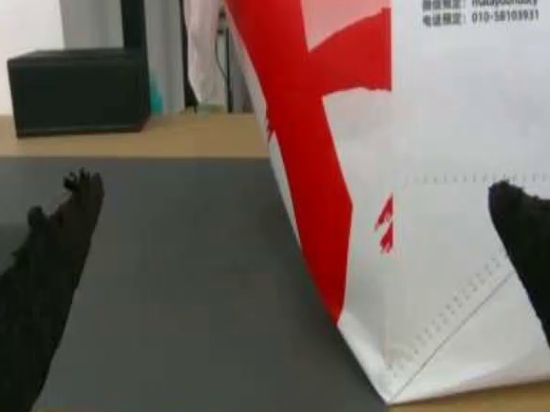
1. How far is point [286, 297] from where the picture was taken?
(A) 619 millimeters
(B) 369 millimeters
B
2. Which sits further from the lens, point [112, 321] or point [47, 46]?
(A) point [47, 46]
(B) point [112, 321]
A
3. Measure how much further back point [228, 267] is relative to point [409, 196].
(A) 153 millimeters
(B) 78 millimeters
A
